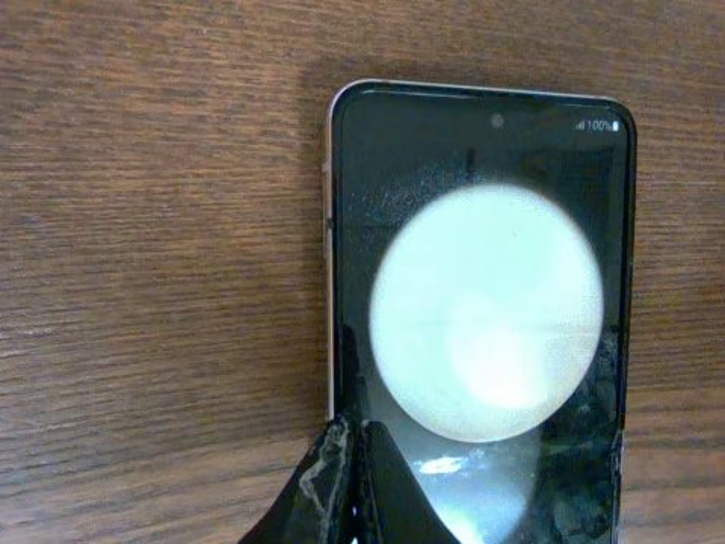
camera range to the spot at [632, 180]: 11.3 cm
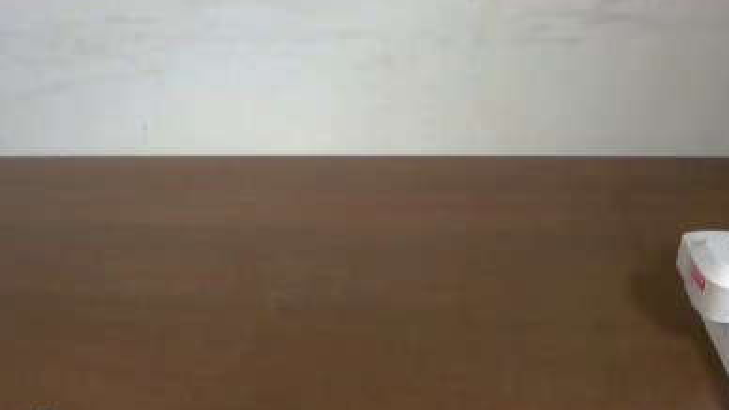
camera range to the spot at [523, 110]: 59.5 cm
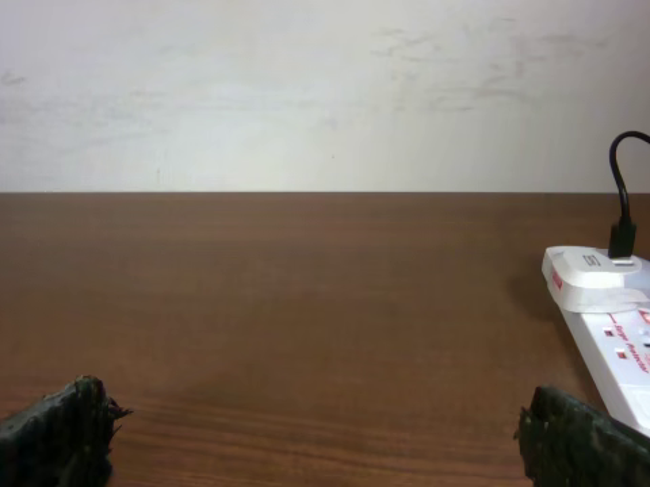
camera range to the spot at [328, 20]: 53.1 cm
